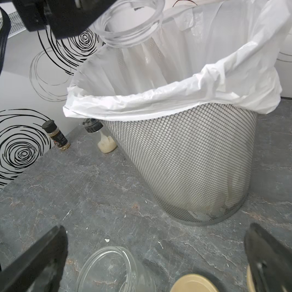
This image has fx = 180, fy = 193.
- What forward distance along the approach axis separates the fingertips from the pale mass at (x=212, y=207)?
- Approximately 15.4 cm.
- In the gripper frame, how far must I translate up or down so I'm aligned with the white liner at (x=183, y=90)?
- Up 4.8 cm.
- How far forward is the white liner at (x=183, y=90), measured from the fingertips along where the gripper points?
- Approximately 7.9 cm.
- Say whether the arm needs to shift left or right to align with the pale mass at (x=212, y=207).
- Right.
